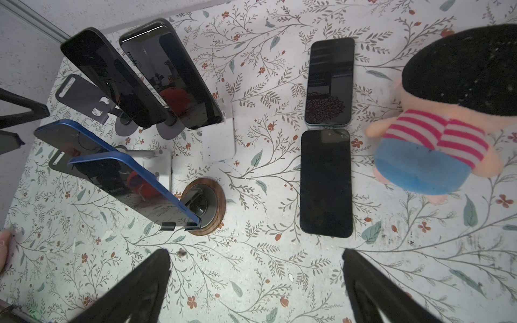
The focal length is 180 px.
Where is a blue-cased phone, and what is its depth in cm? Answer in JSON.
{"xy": [110, 168], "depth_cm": 17.0}
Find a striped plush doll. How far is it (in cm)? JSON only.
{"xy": [458, 91], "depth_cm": 17.7}
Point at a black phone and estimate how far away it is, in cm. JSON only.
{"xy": [88, 49], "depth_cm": 24.9}
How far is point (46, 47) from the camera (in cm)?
62.1
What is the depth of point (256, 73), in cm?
35.6
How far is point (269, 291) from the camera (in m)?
0.265
